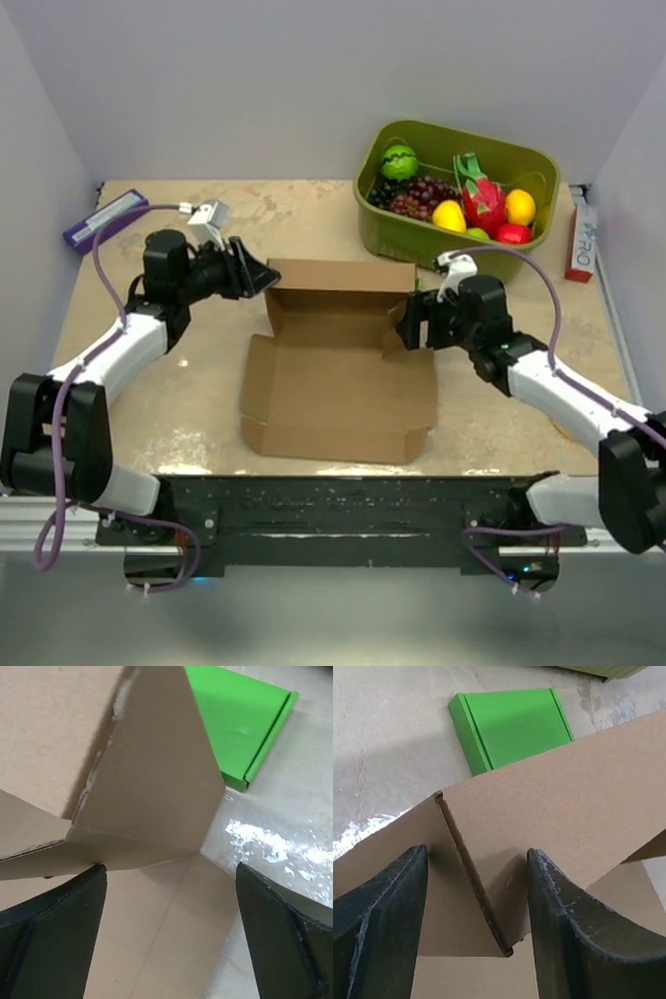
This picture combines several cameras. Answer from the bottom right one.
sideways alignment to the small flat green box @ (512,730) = right: 24 millimeters
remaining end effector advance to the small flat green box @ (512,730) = 220 millimeters
